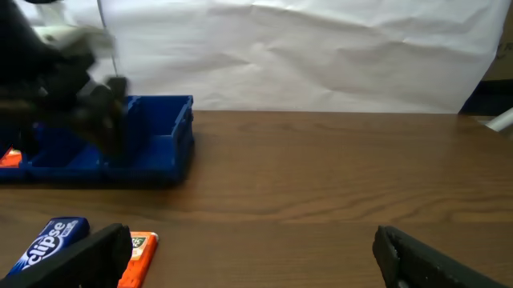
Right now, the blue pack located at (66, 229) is 10.7 inches from the gripper tips.
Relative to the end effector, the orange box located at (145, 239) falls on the left.
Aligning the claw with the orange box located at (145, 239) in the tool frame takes 4.7 inches left and 5.7 inches down.
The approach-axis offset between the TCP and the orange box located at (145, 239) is 4.8 inches.
